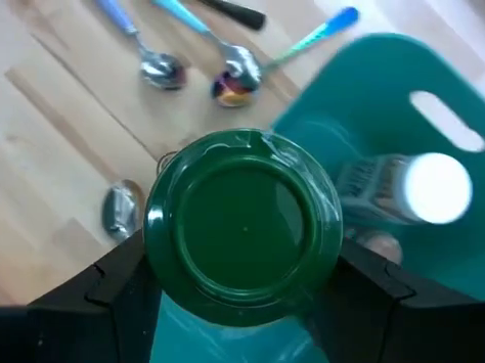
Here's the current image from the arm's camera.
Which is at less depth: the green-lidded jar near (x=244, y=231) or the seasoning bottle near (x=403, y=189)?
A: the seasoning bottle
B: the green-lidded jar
B
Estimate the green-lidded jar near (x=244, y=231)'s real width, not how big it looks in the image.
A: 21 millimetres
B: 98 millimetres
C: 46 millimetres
C
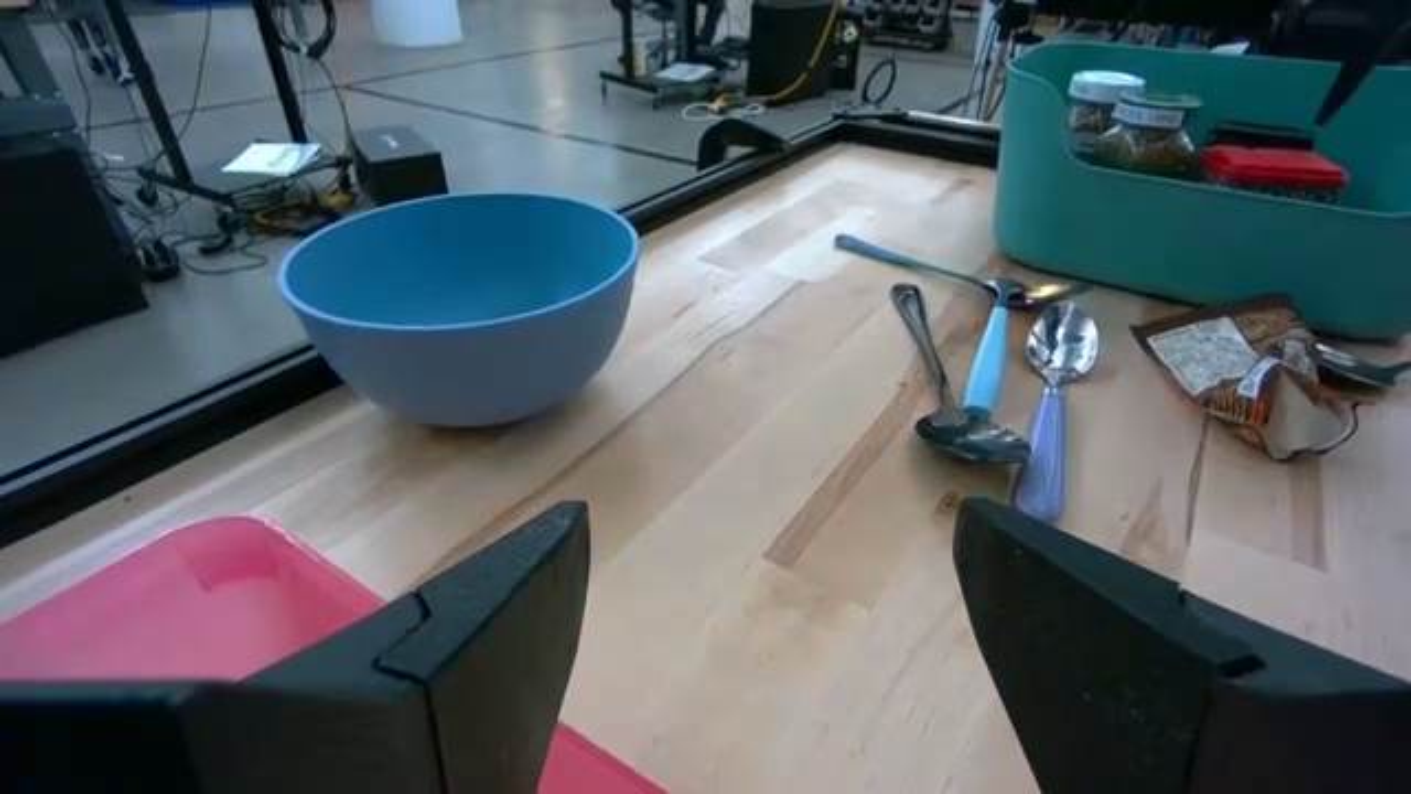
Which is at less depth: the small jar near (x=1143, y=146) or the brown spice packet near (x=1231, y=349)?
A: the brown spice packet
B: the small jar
A
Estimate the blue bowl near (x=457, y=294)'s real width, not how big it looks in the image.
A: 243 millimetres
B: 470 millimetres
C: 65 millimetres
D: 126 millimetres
D
